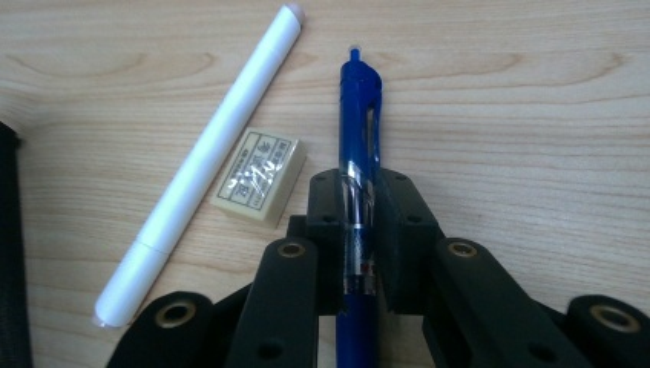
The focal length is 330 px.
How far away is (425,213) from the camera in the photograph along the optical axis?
0.075 m

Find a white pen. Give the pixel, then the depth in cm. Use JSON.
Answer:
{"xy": [206, 161], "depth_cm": 12.5}

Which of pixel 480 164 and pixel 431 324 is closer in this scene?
pixel 431 324

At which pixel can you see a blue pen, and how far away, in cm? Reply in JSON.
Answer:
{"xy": [359, 146], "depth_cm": 9.7}

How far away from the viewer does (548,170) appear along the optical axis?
0.357 feet

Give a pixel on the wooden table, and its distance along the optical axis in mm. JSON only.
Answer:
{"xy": [521, 115], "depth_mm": 118}

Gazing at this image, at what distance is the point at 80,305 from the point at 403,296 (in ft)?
0.391

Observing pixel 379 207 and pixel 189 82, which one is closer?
pixel 379 207

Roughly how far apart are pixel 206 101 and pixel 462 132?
0.359 feet

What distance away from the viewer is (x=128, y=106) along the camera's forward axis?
0.160m

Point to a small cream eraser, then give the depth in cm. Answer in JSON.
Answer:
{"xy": [259, 178], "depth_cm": 11.4}

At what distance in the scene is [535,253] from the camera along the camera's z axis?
0.328 feet

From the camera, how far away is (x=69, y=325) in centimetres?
11.9

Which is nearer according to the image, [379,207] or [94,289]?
[379,207]

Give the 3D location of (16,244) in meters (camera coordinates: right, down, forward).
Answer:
(-0.127, 0.025, 0.136)

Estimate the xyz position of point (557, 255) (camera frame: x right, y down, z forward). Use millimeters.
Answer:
(69, 21, 99)

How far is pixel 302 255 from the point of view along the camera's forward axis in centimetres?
7.0

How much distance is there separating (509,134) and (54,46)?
24.2cm

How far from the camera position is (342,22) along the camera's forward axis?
0.154 m

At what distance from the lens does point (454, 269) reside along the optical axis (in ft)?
0.209
